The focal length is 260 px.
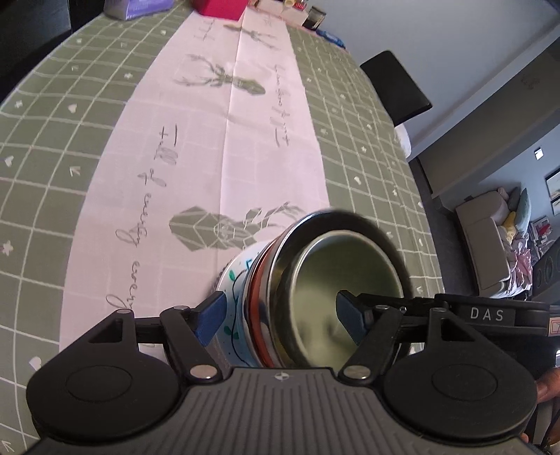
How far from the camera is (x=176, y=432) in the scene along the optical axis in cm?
3.8

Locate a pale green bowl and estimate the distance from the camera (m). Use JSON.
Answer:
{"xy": [350, 266], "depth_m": 0.172}

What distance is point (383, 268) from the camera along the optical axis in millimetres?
175

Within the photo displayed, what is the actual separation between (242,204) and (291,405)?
25.2 cm

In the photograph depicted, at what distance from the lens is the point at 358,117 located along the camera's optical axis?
0.55m

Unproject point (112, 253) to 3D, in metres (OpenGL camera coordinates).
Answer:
(-0.148, -0.018, -0.196)

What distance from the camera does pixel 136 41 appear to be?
12.68 inches

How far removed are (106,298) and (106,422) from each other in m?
0.18

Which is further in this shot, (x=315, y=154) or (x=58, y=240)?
(x=315, y=154)

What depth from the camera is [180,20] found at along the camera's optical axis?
1.361 ft

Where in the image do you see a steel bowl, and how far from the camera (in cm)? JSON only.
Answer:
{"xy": [280, 252], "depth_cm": 13.6}

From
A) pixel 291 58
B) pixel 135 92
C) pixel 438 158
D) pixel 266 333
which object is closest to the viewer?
pixel 266 333

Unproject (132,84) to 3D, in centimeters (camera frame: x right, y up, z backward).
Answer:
(-20.9, 20.9, -28.0)

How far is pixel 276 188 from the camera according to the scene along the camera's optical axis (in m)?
0.32

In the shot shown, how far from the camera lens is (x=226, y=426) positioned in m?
0.04

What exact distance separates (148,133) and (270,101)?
0.729 ft

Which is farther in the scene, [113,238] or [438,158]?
[438,158]

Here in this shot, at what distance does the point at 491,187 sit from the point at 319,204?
8.517 ft

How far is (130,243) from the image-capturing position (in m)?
0.21
